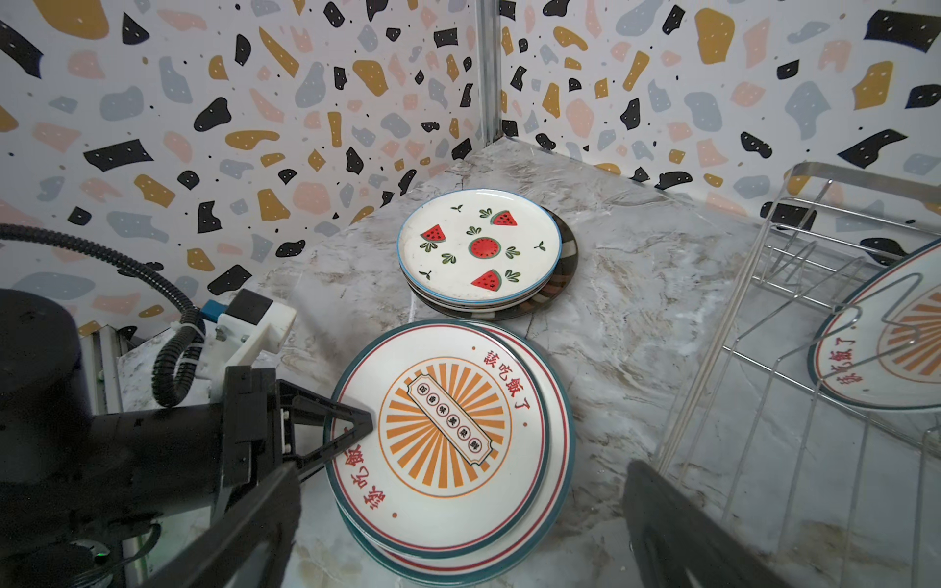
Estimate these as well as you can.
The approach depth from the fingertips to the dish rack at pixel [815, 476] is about 11 centimetres.
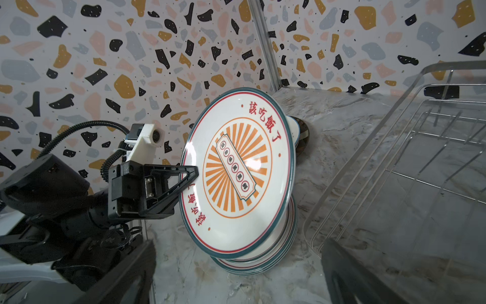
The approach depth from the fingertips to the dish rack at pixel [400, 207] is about 15 centimetres.
